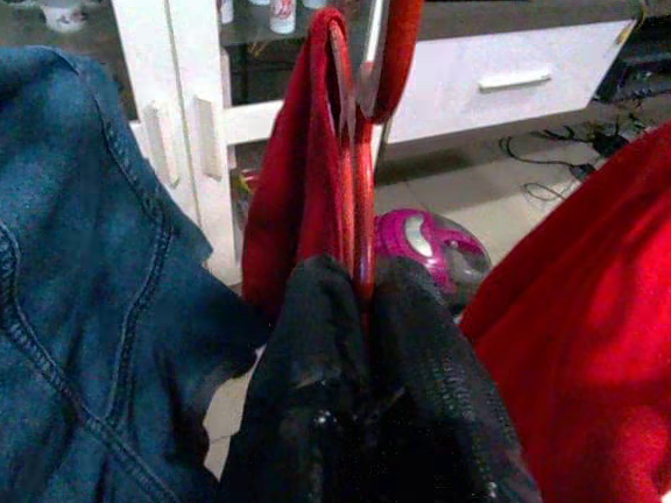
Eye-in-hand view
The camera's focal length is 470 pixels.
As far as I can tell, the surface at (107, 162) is 19.0 centimeters from the camera.
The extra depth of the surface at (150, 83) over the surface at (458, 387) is 54.2 centimeters.
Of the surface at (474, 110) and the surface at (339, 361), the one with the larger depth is the surface at (474, 110).
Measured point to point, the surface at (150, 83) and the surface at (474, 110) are 63.3 centimeters apart.
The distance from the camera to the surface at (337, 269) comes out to 7.9 centimeters.
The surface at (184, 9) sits 56.0 centimeters from the camera.
